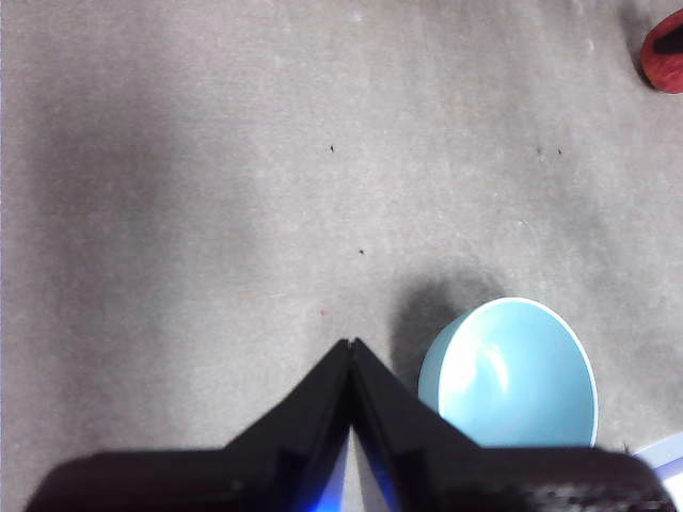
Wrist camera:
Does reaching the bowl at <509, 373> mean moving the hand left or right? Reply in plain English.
With respect to the fingers, the bowl at <509, 373> is located on the right.

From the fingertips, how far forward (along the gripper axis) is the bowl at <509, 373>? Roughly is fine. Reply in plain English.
In the gripper's forward direction, the gap from the tips to the bowl at <509, 373> measures 19 cm.

